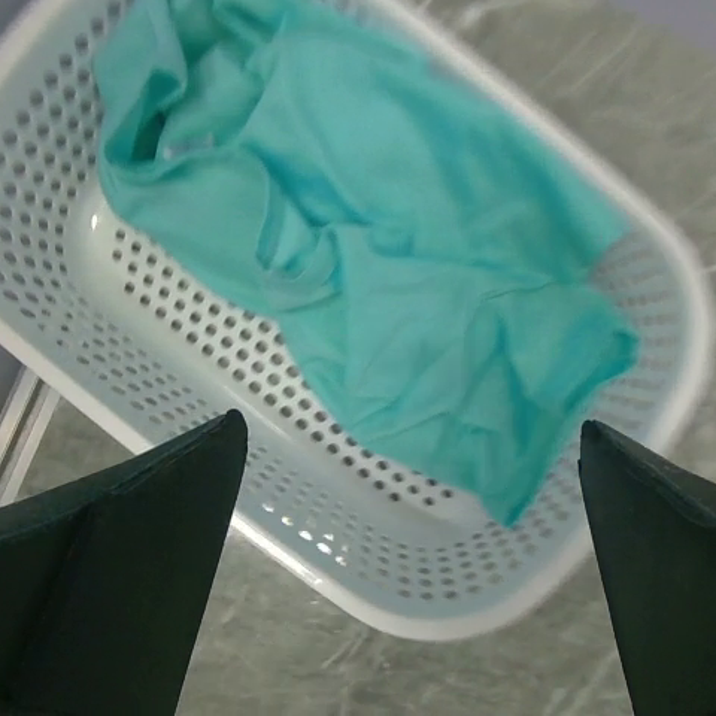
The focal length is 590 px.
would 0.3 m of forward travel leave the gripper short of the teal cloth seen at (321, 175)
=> No
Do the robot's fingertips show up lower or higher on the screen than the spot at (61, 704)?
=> Higher
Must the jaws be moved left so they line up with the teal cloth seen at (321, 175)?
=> Yes
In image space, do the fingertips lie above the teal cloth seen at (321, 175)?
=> No
